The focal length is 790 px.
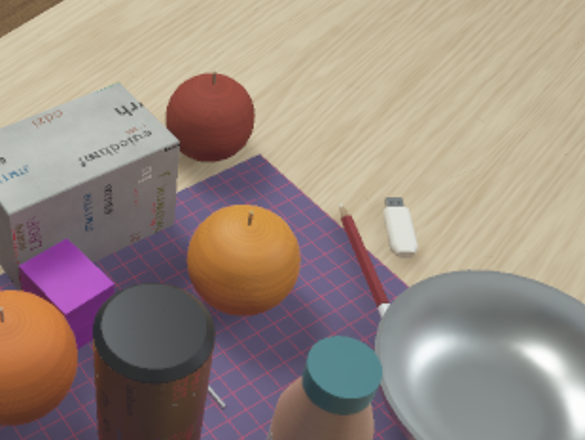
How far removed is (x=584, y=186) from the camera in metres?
0.65

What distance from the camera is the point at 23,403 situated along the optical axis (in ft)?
1.28

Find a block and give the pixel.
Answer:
(69, 285)

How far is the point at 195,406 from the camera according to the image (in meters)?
0.35

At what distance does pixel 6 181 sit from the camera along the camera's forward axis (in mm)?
456

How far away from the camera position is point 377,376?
0.33m

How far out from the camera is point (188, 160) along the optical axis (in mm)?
606

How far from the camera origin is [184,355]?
1.062 feet

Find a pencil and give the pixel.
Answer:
(364,260)

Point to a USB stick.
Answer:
(400, 228)
